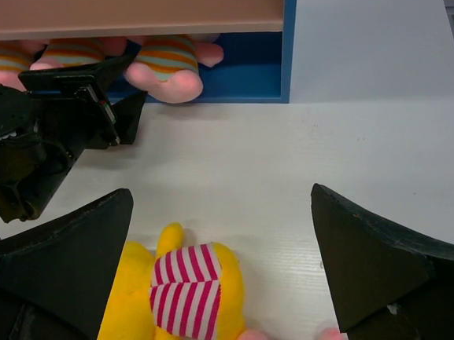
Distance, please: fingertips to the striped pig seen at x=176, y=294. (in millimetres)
164 millimeters
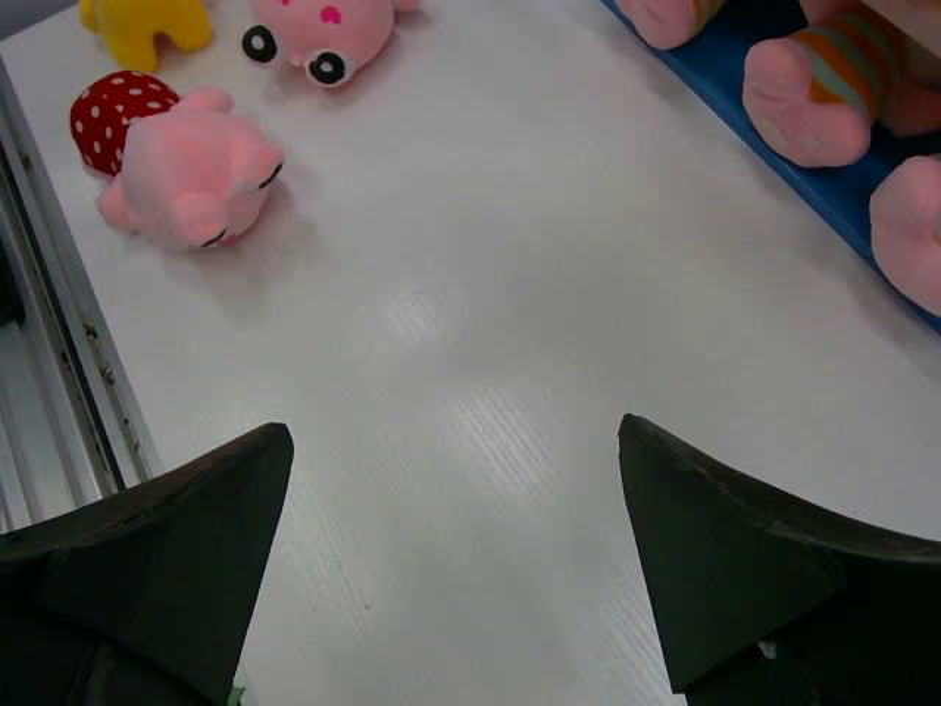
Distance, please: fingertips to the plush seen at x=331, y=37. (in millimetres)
431 millimeters
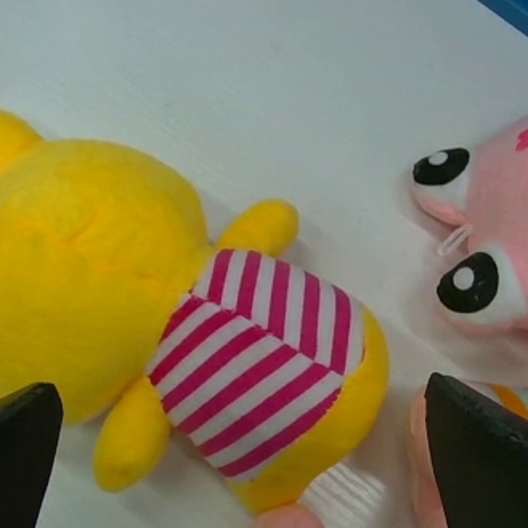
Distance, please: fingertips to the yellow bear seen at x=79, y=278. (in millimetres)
98 millimeters
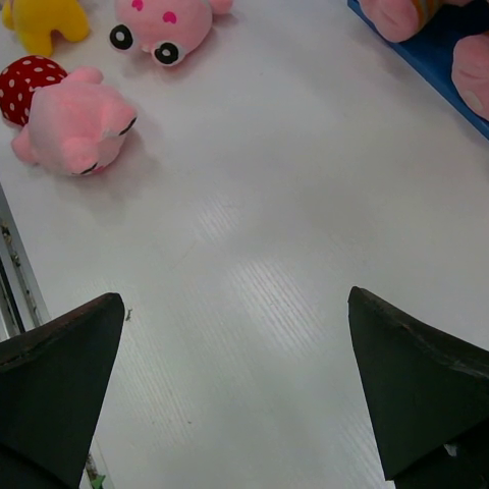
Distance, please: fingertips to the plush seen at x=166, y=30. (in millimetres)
434 millimeters
